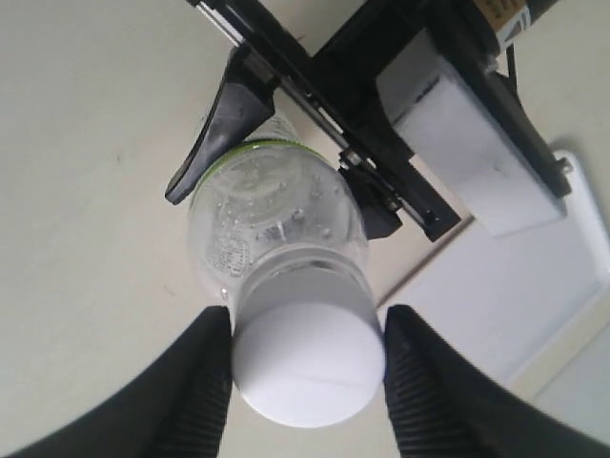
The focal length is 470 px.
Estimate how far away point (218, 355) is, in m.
0.102
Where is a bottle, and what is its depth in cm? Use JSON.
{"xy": [259, 240], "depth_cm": 14.8}
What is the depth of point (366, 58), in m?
0.185
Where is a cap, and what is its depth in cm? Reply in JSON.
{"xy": [310, 357], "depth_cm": 10.0}
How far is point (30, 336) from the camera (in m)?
0.319
